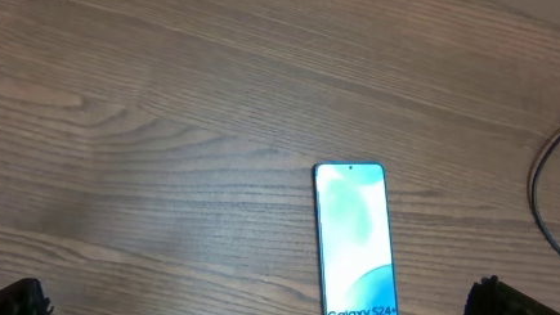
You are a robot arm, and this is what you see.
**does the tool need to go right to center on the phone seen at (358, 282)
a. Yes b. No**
a. Yes

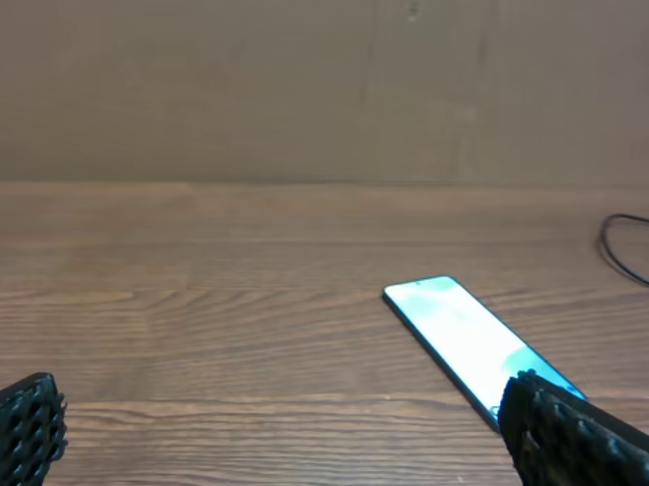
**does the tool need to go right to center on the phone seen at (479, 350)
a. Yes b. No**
a. Yes

